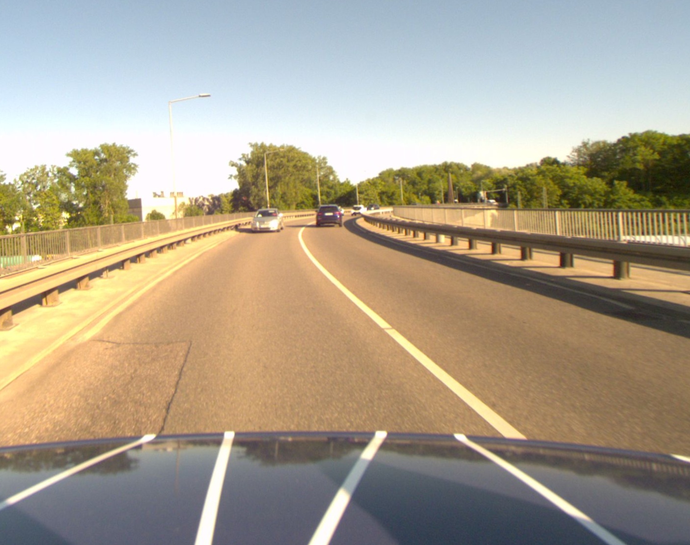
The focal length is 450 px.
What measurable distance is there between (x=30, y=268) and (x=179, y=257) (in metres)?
4.55

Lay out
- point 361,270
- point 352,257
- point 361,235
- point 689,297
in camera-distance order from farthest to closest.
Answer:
point 361,235 → point 352,257 → point 361,270 → point 689,297

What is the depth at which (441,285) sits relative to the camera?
9560mm

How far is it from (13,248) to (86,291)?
12.6ft

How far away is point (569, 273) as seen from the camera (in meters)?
10.2

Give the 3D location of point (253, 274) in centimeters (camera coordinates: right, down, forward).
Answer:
(-225, 7, 1078)

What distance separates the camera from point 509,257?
1276 cm

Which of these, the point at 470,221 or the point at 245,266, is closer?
the point at 245,266

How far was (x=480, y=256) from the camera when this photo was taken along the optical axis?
1310 cm

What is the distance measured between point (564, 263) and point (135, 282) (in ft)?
28.3

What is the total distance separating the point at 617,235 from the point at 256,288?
30.4 feet

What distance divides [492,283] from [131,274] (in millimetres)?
7784

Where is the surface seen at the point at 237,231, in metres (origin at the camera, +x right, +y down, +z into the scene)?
(-6.64, -2.38, 26.96)

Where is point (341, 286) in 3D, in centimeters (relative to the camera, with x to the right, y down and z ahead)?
(-14, 27, 926)

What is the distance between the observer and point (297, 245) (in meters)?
18.4

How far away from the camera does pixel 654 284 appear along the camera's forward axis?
8998 millimetres

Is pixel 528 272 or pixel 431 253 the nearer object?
pixel 528 272

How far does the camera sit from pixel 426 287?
9400 mm

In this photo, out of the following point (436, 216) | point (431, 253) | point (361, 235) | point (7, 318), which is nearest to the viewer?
point (7, 318)

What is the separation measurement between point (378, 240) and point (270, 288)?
479 inches

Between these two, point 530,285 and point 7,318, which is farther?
point 530,285

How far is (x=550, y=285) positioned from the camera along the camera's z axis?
9465 mm

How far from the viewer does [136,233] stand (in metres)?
18.6
